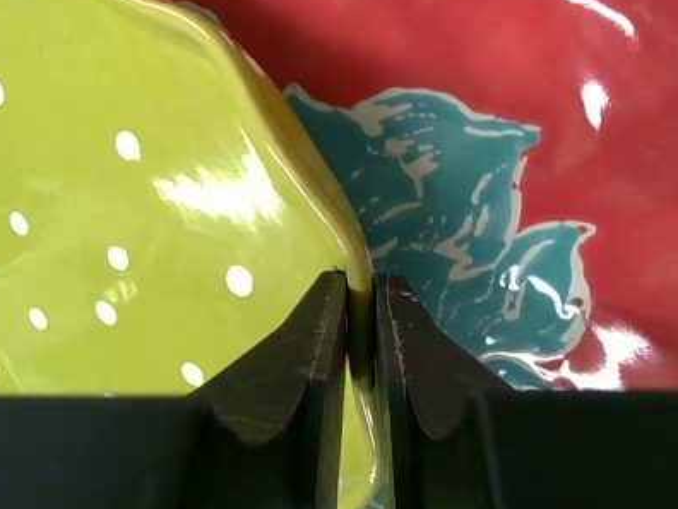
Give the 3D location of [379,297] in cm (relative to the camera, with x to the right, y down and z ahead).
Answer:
(0.8, 0.8, 12.9)

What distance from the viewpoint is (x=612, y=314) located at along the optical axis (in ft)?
0.480

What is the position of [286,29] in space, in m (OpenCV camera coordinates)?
(-0.013, -0.056, 0.165)

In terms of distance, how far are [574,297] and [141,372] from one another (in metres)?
0.123

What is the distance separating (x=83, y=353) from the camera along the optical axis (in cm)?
21.0

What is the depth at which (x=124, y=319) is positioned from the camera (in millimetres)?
196

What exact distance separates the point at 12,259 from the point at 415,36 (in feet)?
0.464

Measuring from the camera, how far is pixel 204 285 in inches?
6.96

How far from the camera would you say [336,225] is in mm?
142

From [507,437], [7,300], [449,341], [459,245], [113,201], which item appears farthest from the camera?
[7,300]

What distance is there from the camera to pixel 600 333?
0.150 m

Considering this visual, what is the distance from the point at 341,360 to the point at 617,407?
8.9 centimetres

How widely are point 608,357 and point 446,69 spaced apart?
2.91 inches

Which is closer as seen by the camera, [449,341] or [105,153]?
[449,341]

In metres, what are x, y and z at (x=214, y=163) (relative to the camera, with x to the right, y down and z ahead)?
(-0.030, -0.022, 0.162)

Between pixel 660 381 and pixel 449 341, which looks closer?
pixel 449 341

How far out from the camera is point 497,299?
0.162 meters

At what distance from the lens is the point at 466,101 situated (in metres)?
0.148

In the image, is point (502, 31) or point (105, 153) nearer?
point (502, 31)

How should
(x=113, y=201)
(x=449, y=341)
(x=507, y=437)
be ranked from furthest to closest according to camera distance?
1. (x=113, y=201)
2. (x=449, y=341)
3. (x=507, y=437)

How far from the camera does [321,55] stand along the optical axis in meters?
0.163

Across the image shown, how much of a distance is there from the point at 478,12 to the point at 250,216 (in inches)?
2.75
